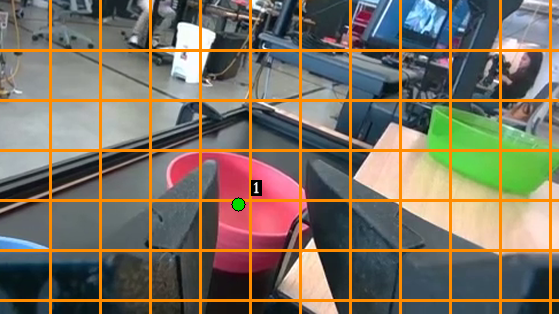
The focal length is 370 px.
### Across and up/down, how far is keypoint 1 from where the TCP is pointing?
0.001 meters left and 0.190 meters down.

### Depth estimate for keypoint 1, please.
Approx. 0.427 meters.

